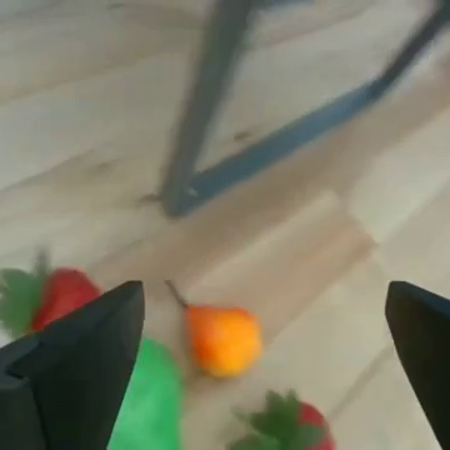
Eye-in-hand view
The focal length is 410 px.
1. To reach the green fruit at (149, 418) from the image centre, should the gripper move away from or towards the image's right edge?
away from
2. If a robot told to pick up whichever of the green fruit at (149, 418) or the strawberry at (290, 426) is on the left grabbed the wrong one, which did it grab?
the strawberry
